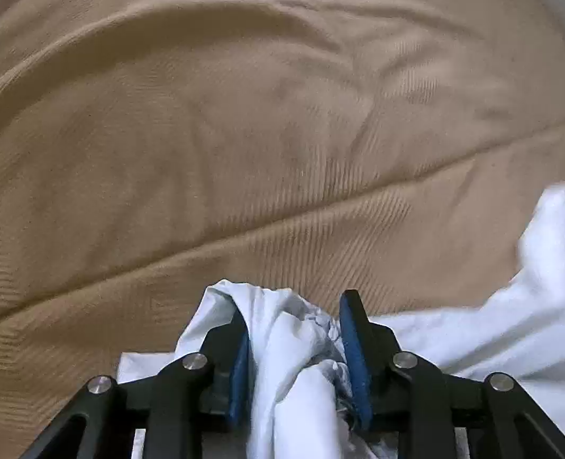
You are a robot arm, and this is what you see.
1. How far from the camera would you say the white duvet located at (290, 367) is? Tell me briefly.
Roughly 0.083 meters from the viewpoint.
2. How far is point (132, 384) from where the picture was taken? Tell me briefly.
0.072 meters, roughly.
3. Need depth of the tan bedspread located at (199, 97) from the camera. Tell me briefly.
0.130 meters.
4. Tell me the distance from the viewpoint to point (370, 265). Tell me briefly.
0.132 meters, roughly.
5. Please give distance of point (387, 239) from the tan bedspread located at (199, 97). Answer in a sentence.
My estimate is 0.104 meters.
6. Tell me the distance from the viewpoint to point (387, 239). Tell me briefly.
Maybe 0.138 meters.
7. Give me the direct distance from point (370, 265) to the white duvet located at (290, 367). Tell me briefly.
Approximately 0.064 meters.
